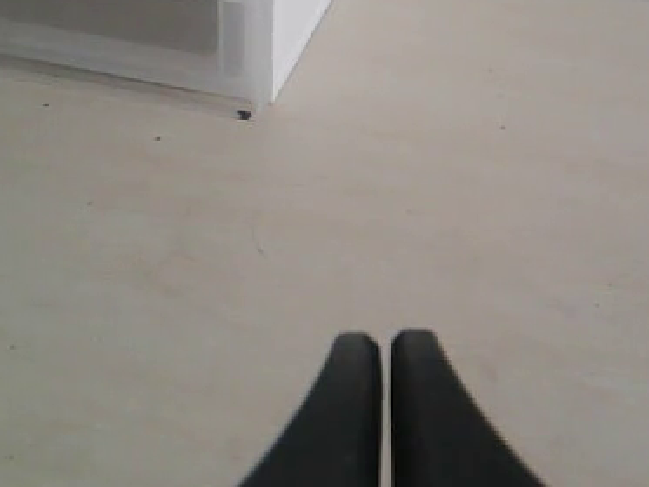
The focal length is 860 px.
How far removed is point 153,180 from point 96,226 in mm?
42

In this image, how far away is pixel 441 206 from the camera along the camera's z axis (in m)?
0.44

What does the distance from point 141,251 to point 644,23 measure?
41.3 centimetres

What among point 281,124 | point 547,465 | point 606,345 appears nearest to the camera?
point 547,465

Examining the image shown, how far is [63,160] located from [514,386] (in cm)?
25.5

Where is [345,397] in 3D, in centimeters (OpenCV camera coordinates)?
(0.2, 1.7, 9.7)

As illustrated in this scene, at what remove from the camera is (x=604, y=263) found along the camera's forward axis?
408mm

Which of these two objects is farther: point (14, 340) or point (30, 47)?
point (30, 47)

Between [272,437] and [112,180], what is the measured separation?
6.93 inches

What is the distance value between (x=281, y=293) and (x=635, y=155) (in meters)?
0.23

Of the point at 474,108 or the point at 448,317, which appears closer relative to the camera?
the point at 448,317

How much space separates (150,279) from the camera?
0.39 metres

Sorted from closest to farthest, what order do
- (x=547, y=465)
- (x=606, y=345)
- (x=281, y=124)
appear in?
1. (x=547, y=465)
2. (x=606, y=345)
3. (x=281, y=124)

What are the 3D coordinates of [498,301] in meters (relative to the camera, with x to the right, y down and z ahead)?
(0.079, 0.026, 0.387)

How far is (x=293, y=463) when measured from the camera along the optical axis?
85 millimetres

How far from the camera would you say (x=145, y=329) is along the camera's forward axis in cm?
36.8

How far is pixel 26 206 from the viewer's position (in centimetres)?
42.4

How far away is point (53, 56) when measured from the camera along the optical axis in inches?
19.91

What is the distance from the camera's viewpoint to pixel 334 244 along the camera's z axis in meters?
0.41

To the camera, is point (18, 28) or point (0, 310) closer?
point (0, 310)

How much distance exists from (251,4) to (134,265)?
15.5cm

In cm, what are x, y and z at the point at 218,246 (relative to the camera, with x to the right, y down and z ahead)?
(-4.9, 0.1, 40.8)

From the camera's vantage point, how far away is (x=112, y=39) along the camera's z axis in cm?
49.0
